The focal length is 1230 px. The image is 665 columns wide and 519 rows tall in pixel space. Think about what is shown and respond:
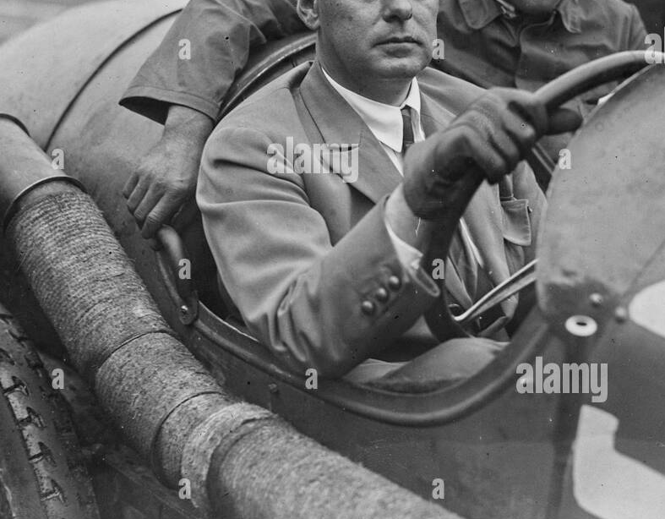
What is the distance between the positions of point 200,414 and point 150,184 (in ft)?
1.75

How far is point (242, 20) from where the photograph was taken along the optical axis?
2.82 m

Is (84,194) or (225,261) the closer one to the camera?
(225,261)

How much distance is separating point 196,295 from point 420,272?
2.30 ft

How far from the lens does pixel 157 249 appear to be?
2.68 m

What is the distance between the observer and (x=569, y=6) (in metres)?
3.24

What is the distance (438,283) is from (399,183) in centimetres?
24

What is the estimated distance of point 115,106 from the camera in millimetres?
3020

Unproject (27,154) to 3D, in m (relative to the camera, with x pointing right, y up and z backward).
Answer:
(-0.71, 0.24, -2.85)

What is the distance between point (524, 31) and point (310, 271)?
124 centimetres

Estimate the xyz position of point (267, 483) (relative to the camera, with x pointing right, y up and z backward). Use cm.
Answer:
(-12, -40, -220)

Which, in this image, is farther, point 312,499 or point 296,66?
point 296,66

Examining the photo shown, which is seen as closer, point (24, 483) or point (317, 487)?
point (317, 487)

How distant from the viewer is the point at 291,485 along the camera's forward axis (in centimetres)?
217

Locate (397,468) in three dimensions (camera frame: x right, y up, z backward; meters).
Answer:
(0.12, -0.38, -2.25)

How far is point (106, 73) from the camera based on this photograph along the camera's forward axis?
10.3 ft

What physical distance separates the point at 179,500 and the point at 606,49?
5.40ft

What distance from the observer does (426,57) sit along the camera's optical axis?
2387 mm

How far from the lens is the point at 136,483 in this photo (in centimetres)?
269

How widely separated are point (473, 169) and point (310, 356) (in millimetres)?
483

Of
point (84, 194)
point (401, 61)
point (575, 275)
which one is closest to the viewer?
point (575, 275)

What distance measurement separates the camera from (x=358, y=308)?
2142 millimetres

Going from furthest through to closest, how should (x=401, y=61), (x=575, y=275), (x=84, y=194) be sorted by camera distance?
1. (x=84, y=194)
2. (x=401, y=61)
3. (x=575, y=275)
